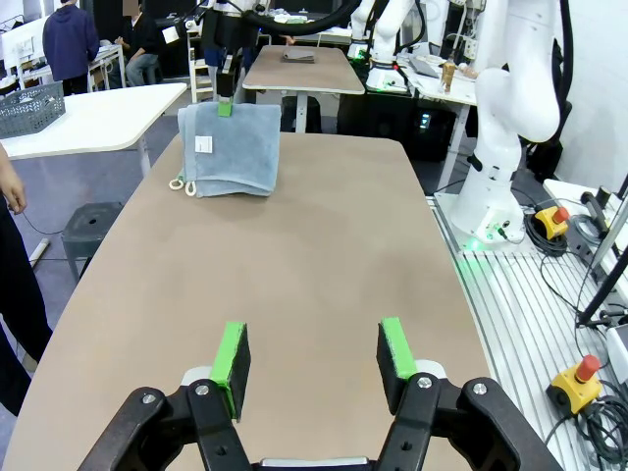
Prompt: Estimate the real-world distance between the spot at [215, 219] and the spot at [463, 260].
a) 333 mm
b) 553 mm
Response: b

Prompt: How far apart, point to point, are the spot at [60, 128] and the spot at [292, 355]?
a) 697 mm
b) 1138 mm
Response: b

Prompt: Depth estimate for the spot at [215, 219], please.
a) 612 mm
b) 379 mm
c) 145 mm
d) 234 mm
Response: a

